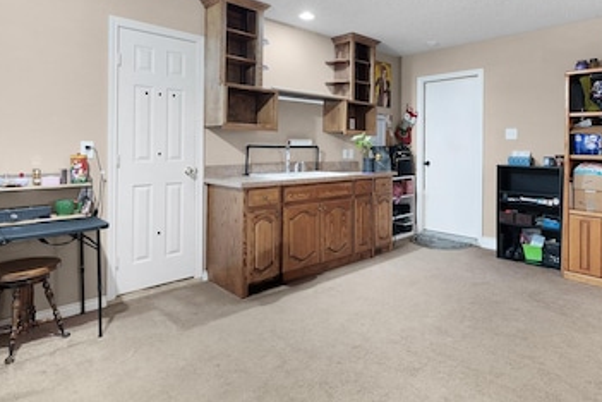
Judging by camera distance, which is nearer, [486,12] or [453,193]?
[486,12]

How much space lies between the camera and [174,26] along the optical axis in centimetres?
340

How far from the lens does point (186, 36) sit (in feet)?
11.3

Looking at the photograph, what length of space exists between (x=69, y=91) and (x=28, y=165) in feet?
1.90

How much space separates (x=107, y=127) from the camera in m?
3.21

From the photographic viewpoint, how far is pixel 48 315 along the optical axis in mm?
3173

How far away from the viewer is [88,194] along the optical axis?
10.2 ft

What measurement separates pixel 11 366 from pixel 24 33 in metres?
2.08

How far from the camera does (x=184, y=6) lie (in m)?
3.42

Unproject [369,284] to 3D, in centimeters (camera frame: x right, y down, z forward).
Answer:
(65, 71, 364)

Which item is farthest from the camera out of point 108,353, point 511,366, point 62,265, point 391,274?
point 391,274

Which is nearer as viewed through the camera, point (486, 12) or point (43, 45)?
point (43, 45)

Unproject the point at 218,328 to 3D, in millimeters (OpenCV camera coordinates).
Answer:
(-516, 824, 2905)

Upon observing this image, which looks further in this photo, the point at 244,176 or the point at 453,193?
the point at 453,193

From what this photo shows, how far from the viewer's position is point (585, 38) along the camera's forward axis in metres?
3.62

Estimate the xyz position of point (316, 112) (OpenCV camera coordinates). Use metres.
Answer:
(0.22, -1.08, 4.63)

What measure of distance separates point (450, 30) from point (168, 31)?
2916 mm

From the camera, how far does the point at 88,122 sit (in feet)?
10.3

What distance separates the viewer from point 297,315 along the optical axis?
3064 mm

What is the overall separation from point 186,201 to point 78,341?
1.30 meters

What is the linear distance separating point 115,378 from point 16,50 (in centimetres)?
220

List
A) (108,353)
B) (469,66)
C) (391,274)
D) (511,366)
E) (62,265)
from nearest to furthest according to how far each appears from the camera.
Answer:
1. (511,366)
2. (108,353)
3. (62,265)
4. (391,274)
5. (469,66)

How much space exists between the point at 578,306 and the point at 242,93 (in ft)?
11.2
